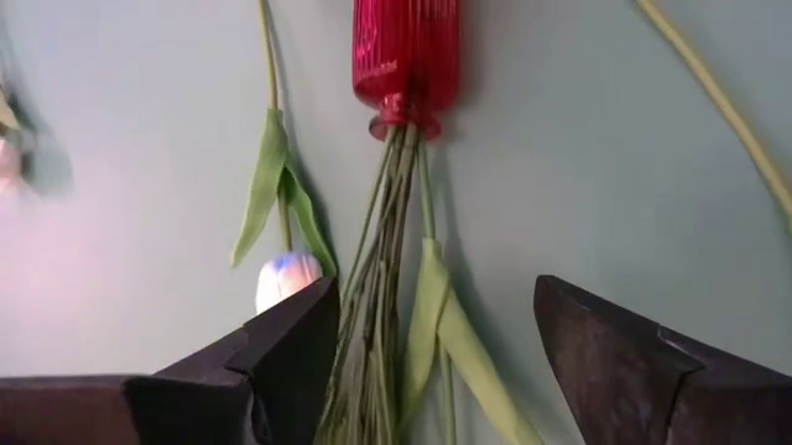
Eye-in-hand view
> If someone behind the camera can't find the leaf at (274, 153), should I say check to the right or left of the red vase?
left
> If the robot finishes with the leaf and moves on to the red vase, is its sideways motion in the image to the left or right?
right
> If y increases upward from the bottom of the image, is the y of the leaf minus the y of the red vase positive or negative?
negative
> Would the leaf have a smaller row number than the red vase in an image array where row 0 is the top?
no
